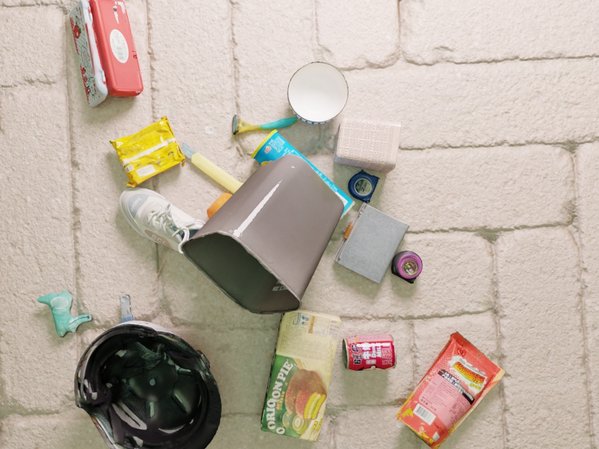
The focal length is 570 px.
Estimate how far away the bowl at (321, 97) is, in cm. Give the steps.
Edge pixels: (317, 61), (317, 124)
Physical size across the view ≈ 12.2 cm
Size in the image = 124 - 61 = 63 px
Distance = focal length · physical size / size in the image = 570 · 12.2 / 63 = 110.4 cm
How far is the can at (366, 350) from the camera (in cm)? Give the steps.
Edge pixels: (342, 351), (395, 351)
Physical size across the view ≈ 10.0 cm
Size in the image = 395 - 342 = 53 px
Distance = focal length · physical size / size in the image = 570 · 10.0 / 53 = 107.5 cm
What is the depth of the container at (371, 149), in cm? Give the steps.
Edge pixels: (337, 139), (398, 149)
Physical size across the view ≈ 11.9 cm
Size in the image = √((398 - 337)² + (149 - 139)²) = 62 px
Distance = focal length · physical size / size in the image = 570 · 11.9 / 62 = 109.4 cm
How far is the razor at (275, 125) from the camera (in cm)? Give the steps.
Edge pixels: (232, 120), (297, 121)
Physical size across the view ≈ 12.8 cm
Size in the image = √((297 - 232)² + (121 - 120)²) = 65 px
Distance = focal length · physical size / size in the image = 570 · 12.8 / 65 = 112.2 cm
